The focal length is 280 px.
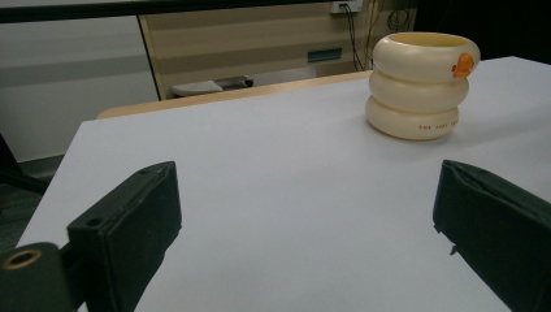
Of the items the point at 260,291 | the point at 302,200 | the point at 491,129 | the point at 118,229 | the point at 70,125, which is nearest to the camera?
the point at 118,229

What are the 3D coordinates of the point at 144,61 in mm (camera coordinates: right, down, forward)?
(-592, -426, 1268)

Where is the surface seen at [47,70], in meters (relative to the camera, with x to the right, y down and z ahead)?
(-0.936, -0.349, 1.146)

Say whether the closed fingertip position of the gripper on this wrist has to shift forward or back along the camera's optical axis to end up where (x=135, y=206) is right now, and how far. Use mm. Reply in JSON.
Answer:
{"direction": "back", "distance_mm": 46}

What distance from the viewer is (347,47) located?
1.60 metres

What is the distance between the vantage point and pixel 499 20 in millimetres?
1032

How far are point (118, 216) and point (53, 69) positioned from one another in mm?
1447

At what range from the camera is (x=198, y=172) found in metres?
0.28

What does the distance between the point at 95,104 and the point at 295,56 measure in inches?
39.84

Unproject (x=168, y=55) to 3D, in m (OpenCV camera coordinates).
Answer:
(-0.502, -0.470, 1.311)

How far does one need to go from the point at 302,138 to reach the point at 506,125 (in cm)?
24.9

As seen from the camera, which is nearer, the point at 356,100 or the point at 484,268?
the point at 484,268

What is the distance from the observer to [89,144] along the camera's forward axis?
0.33 metres

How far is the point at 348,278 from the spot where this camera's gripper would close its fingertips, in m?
0.10

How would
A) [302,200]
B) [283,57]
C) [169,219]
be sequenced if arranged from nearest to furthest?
1. [169,219]
2. [302,200]
3. [283,57]

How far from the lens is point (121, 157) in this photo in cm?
30.3

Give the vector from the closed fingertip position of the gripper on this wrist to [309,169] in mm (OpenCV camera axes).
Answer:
(24, 6, 162)

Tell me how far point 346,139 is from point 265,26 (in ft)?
4.09

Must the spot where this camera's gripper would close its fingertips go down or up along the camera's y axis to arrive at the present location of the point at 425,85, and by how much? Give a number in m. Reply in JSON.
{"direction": "up", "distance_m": 0.078}

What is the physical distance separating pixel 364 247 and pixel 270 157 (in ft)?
0.44

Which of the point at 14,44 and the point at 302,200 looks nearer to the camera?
the point at 302,200

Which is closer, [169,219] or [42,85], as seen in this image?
[169,219]

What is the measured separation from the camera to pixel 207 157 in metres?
0.30

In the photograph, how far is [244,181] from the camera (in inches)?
10.35

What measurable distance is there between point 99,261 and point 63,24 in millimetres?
1413

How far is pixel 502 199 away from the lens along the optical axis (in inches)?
2.77

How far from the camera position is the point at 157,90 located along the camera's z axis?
1.37 meters
